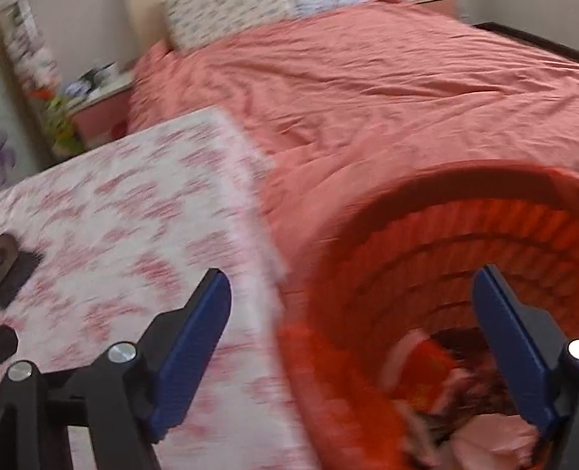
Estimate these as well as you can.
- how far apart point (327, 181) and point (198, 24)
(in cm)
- Just about 154.4cm.
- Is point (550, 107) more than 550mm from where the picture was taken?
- Yep
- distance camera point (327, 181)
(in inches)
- Looks like 28.9in.
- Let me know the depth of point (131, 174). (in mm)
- The depth is 414mm.
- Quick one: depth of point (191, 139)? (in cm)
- The depth is 44.5cm.
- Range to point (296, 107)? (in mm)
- The depth is 1056mm.
